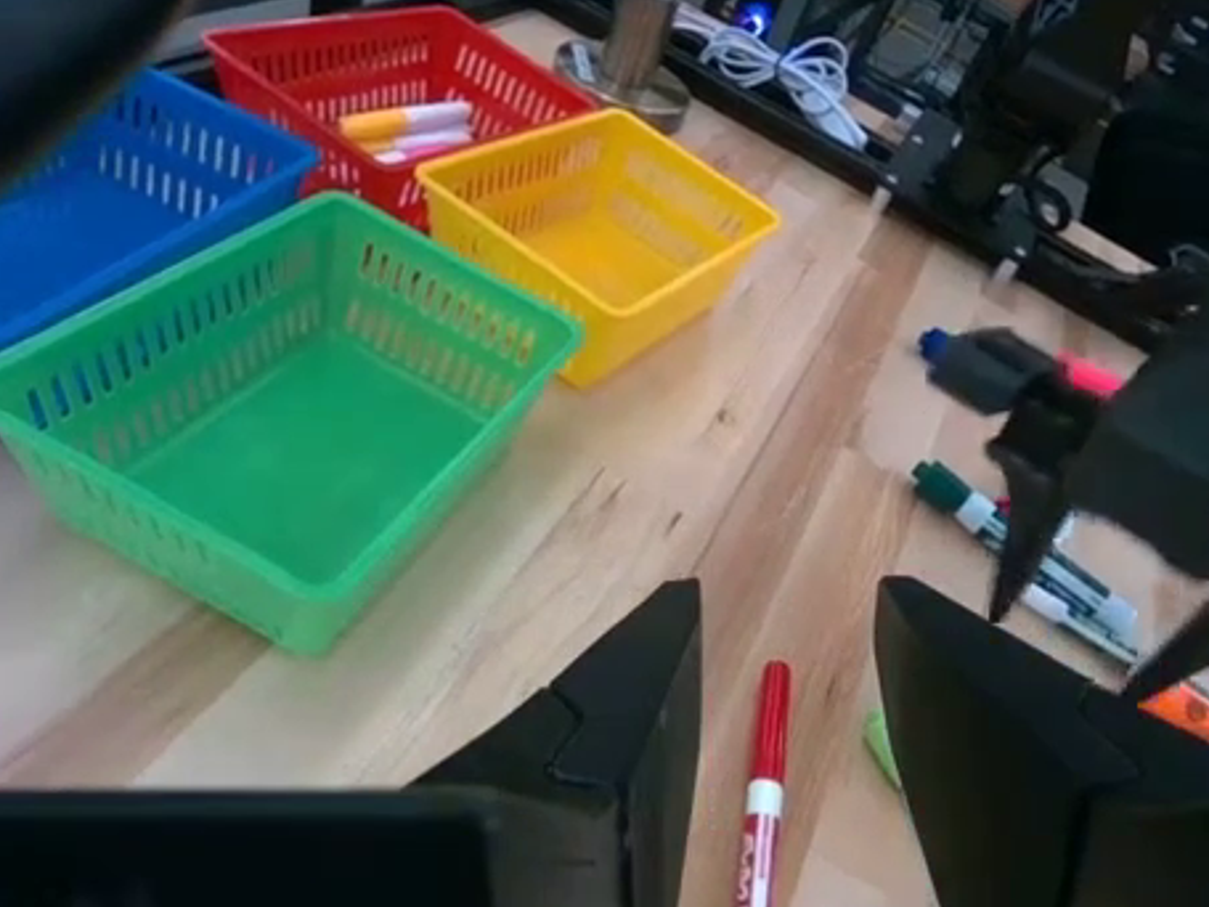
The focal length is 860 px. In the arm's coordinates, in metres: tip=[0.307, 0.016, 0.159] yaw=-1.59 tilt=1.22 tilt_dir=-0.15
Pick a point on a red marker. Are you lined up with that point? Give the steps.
Red marker: at (767, 781)
Going straight down, the gripper lands: below the picture
Offset right in the picture ~ 0.061 m
Offset up in the picture ~ 0.073 m
Picture right, in the arm's axes = (cos(yaw), sin(yaw)) = (cos(-1.59), sin(-1.59)) = (-0.019, -1.000)
Picture up, in the arm's axes = (-sin(yaw), cos(yaw)) = (1.000, -0.019)
Move = offset right * picture right + offset up * picture up = 0.061 * (-0.019, -1.000) + 0.073 * (1.000, -0.019) = (0.072, -0.062) m
Target = tip + move = (0.307, 0.016) + (0.072, -0.062) = (0.379, -0.046) m
Length of the move = sqrt(0.072**2 + (-0.062)**2) = 0.095 m
Lined up (within 0.02 m)? 0.095 >= 0.02, so no
